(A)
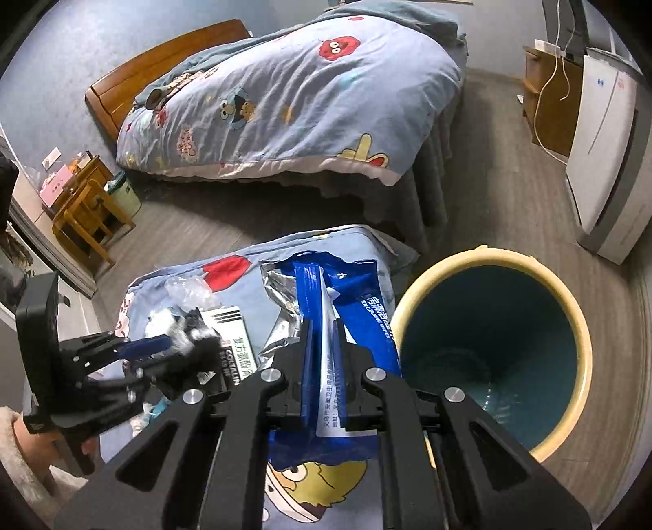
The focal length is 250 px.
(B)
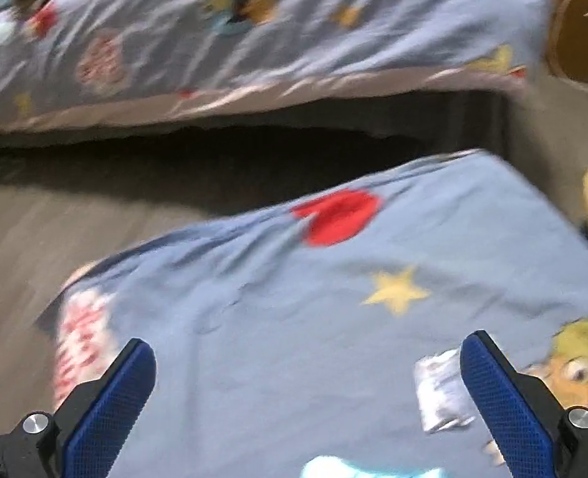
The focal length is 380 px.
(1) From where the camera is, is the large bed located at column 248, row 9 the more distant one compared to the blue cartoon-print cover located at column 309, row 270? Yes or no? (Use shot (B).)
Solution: yes
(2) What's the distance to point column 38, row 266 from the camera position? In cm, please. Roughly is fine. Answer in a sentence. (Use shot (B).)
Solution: The camera is 72cm from point column 38, row 266.
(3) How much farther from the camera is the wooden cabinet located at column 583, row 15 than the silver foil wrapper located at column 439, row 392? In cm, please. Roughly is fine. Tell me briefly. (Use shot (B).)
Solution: By about 66cm.
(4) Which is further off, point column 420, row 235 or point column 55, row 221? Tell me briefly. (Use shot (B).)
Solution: Point column 55, row 221, by depth.
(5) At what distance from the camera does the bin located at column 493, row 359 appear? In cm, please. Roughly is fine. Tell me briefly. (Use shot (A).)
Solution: Close to 35cm.
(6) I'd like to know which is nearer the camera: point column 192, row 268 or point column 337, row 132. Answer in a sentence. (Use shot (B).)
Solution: Point column 192, row 268 is closest.
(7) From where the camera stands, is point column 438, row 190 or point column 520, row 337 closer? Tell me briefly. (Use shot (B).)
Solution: Point column 520, row 337, I think.
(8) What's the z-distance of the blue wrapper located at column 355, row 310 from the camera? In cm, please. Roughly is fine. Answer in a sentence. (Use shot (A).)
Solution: I'd estimate 13cm.
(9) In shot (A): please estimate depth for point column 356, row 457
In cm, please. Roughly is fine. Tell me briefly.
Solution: Somewhere near 10cm.
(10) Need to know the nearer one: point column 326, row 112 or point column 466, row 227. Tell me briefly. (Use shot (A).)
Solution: Looks like point column 326, row 112.
